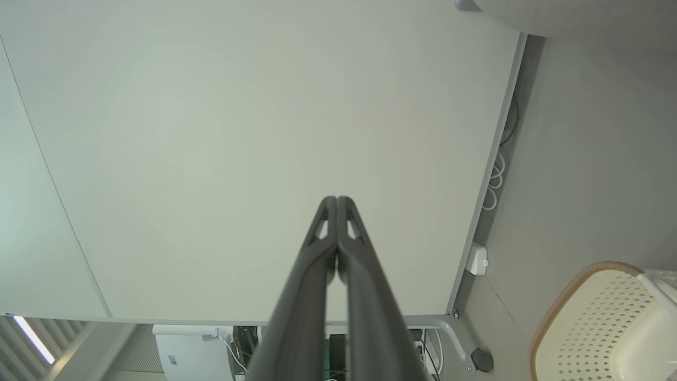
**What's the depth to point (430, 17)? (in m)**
0.551m

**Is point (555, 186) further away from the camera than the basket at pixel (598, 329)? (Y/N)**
Y

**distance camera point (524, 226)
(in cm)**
66.6cm

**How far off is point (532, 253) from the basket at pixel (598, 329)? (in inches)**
9.7in

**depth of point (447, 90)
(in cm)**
61.5cm

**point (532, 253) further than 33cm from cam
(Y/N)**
Y

